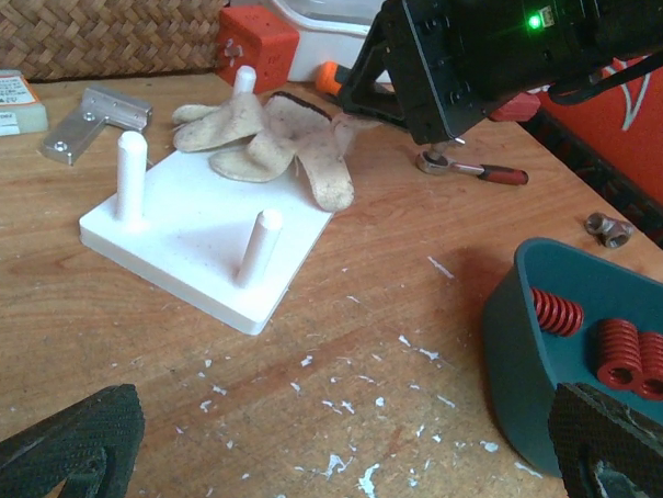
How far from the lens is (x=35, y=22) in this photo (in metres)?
0.292

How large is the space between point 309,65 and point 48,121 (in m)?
0.261

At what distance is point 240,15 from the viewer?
0.397m

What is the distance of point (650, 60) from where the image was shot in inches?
6.40

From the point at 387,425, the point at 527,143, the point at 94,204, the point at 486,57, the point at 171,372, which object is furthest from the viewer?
the point at 527,143

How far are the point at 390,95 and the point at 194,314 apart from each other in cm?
17.4

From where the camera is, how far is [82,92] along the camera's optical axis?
33.9cm

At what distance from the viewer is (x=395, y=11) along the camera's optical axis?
6.99 inches

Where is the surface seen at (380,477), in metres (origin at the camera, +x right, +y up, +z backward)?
(0.026, -0.120, -0.221)

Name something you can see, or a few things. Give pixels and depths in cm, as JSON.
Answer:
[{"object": "flat white plastic peg plate", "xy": [203, 233], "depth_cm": 26.9}, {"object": "small green indicator light", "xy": [533, 23], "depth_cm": 16.3}]

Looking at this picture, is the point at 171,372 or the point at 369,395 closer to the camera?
the point at 171,372

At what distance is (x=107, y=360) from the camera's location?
0.213 m

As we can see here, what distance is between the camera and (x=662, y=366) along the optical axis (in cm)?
31.9

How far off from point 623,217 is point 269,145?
1.691 feet

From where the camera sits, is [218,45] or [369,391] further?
[218,45]

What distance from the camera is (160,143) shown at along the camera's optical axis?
334 millimetres

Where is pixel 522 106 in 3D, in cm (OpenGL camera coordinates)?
(28.4, 21.1, -62.7)

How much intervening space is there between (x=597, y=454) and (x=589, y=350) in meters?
0.321
